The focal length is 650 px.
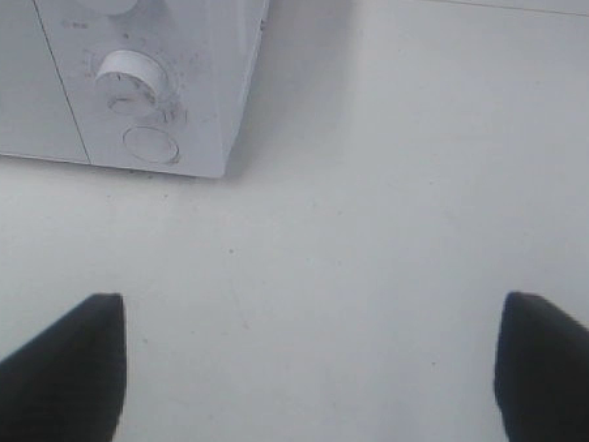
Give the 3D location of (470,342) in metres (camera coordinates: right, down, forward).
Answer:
(0.109, 0.074, 0.406)

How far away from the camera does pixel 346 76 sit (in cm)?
53.5

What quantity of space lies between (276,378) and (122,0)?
0.23 metres

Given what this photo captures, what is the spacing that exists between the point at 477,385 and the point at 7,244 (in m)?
0.31

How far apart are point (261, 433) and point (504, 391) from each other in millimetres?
274

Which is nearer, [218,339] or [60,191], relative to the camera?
[218,339]

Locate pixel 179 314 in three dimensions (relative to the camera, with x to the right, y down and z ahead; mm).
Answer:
(-71, 58, 412)

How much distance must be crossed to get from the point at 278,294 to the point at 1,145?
0.699 feet

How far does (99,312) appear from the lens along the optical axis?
0.355 ft

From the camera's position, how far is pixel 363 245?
442 millimetres

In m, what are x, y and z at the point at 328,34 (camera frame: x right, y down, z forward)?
(0.030, -0.164, 0.563)

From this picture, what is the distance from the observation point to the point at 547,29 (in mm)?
578

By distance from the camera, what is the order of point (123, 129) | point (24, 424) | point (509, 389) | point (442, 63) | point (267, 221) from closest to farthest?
1. point (24, 424)
2. point (509, 389)
3. point (123, 129)
4. point (267, 221)
5. point (442, 63)

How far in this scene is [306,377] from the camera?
0.39 m

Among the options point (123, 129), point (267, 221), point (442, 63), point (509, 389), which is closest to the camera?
point (509, 389)

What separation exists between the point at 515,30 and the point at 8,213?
1.455ft

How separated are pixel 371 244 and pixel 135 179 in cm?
17.4

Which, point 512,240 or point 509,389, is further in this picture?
point 512,240

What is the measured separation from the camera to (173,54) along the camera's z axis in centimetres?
35.6

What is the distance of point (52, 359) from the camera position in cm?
9.3

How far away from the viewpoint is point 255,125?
0.50m

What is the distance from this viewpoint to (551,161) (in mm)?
491

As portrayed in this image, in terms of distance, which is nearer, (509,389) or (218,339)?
(509,389)
